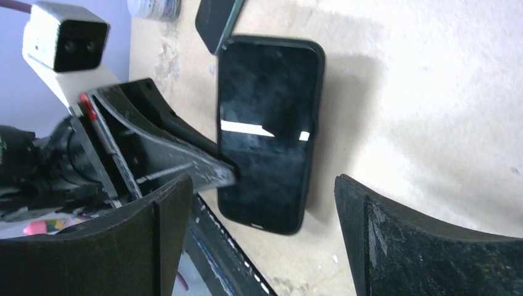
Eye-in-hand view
How far should you strafe to line up with the bare phone at 269,67? Answer in a sentence.
The sideways correction needed to align the end effector with the bare phone at 269,67 is 4 mm to the right.
Estimate how much forward motion is left before the fingertips draw even with the glossy black case at 264,40. Answer in a sentence.
The approach depth from the fingertips to the glossy black case at 264,40 is about 84 mm.
How far forward is the bare phone at 269,67, measured from the fingertips along where the gripper points? Answer in a sentence.
Along where the gripper points, the separation between its tips and the bare phone at 269,67 is 74 mm.
